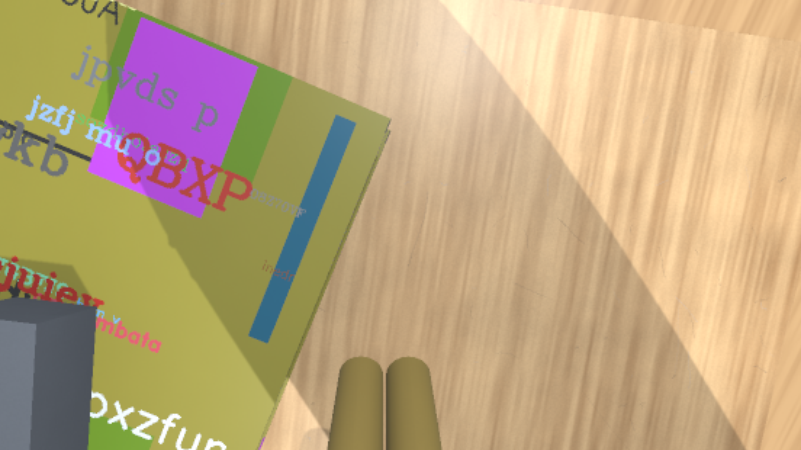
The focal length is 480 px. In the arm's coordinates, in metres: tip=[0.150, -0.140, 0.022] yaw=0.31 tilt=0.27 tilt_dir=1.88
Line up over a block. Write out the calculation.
Block: at (12, 408)
Going straight down, the gripper lands at: (385, 327)
Gap right in the image ≈ -0.114 m
Gap up in the image ≈ -0.014 m
Image right, in the arm's axes = (cos(yaw), sin(yaw)) = (cos(0.31), sin(0.31)) = (0.952, 0.305)
Image up, in the arm's axes = (-sin(yaw), cos(yaw)) = (-0.305, 0.952)
Move = gap right * image right + gap up * image up = -0.114 * (0.952, 0.305) + (-0.014) * (-0.305, 0.952) = (-0.104, -0.048) m
Goal = tip + move = (0.150, -0.140) + (-0.104, -0.048) = (0.046, -0.188) m
Distance to move = sqrt((-0.104)^2 + (-0.048)^2) = 0.115 m
Lined up already (within 0.02 m)? 0.115 >= 0.02, so no
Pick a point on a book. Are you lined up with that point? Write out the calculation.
Book: at (150, 235)
Going straight down, the gripper lands at: (385, 327)
Gap right in the image ≈ -0.084 m
Gap up in the image ≈ 0.039 m
Image right, in the arm's axes = (cos(yaw), sin(yaw)) = (cos(0.31), sin(0.31)) = (0.952, 0.305)
Image up, in the arm's axes = (-sin(yaw), cos(yaw)) = (-0.305, 0.952)
Move = gap right * image right + gap up * image up = -0.084 * (0.952, 0.305) + 0.039 * (-0.305, 0.952) = (-0.092, 0.012) m
Goal = tip + move = (0.150, -0.140) + (-0.092, 0.012) = (0.058, -0.128) m
Distance to move = sqrt((-0.092)^2 + 0.012^2) = 0.093 m
Lined up (within 0.02 m)? 0.093 >= 0.02, so no
